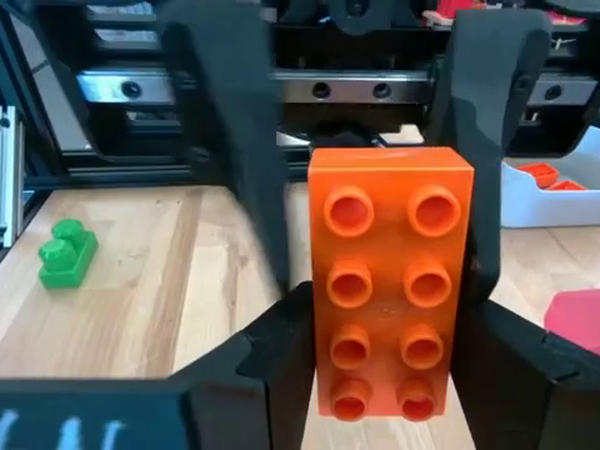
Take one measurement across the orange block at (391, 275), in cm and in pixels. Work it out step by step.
Physical size ≈ 6.4 cm
Edges: (391, 149), (391, 415)
Apparent size = 415 - 149 = 266 px
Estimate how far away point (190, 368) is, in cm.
6.2
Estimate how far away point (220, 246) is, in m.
0.423
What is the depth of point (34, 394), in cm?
3.5
